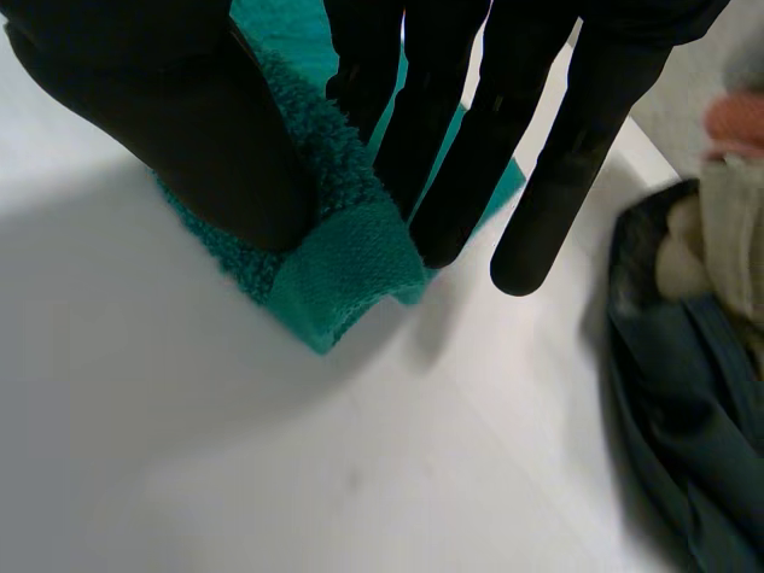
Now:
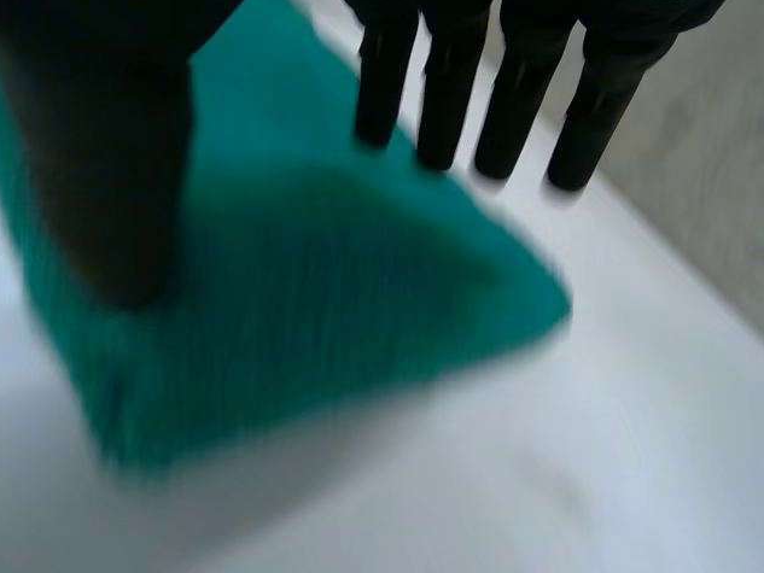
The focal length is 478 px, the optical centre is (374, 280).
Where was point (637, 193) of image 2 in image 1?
out of view
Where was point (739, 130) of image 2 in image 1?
out of view
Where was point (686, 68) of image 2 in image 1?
out of view
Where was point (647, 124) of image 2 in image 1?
out of view
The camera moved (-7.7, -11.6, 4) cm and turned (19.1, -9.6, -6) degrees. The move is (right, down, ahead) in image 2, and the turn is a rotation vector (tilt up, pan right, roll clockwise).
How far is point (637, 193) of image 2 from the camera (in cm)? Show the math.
Match in image 1: out of view, so can't triangulate
Estimated depth ≈ 60.7 cm
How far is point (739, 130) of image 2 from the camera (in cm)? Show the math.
Match in image 1: out of view, so can't triangulate
Estimated depth ≈ 53.1 cm
